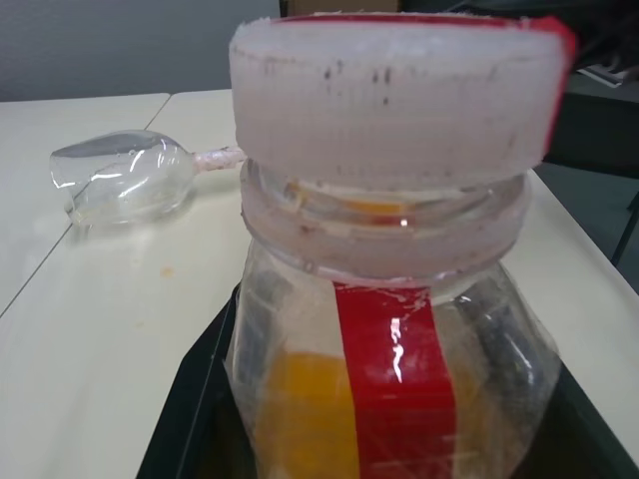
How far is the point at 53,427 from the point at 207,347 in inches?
7.53

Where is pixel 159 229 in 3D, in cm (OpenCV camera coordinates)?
(-13.1, -1.1, 32.2)

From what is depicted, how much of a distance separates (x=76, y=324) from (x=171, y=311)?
0.062 m

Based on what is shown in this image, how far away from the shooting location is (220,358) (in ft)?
0.220

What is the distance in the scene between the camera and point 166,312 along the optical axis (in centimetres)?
25.5

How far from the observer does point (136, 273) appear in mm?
285

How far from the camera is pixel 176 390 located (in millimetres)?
64

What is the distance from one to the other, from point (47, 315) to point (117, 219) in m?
0.098

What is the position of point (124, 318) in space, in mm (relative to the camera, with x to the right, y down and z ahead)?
(-126, 49, 254)

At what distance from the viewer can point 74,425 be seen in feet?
0.660

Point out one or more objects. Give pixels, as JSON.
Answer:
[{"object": "wine glass", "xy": [125, 180]}]

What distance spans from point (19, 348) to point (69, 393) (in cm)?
5.6

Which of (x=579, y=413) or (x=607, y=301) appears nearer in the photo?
(x=579, y=413)

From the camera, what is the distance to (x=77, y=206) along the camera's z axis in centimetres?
31.9

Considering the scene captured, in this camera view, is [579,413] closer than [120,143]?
Yes

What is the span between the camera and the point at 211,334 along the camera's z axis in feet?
0.243

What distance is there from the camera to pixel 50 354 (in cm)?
23.5

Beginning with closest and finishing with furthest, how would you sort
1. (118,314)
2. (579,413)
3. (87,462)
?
(579,413), (87,462), (118,314)
